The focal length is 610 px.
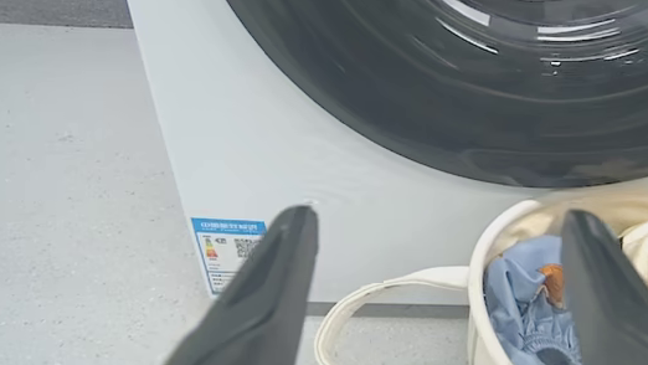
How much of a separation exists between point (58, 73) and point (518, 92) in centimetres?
90.2

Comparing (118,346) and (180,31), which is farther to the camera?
(118,346)

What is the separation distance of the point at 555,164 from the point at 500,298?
0.11m

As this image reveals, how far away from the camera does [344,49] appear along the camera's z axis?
412 mm

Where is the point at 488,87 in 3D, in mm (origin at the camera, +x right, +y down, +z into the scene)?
(116, -67, 419)

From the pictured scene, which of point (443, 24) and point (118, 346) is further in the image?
point (118, 346)

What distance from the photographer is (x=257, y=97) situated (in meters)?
0.48

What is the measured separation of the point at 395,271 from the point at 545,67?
258 mm

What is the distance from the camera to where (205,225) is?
0.58 metres

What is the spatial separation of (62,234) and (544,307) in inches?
23.30

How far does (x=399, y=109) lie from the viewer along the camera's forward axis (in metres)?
0.43

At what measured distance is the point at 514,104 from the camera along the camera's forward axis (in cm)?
41.9

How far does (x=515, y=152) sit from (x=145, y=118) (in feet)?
2.22

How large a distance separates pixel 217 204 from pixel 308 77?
180 millimetres

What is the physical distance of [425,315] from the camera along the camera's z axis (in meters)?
0.64

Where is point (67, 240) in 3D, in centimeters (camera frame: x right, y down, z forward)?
(-29.1, 6.7, 78.9)

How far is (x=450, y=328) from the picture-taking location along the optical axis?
0.62 m

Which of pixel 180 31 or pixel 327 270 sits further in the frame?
pixel 327 270

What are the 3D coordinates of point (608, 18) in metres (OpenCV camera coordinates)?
(0.209, -0.122, 0.418)

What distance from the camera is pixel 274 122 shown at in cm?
49.2

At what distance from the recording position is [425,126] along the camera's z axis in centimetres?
43.5
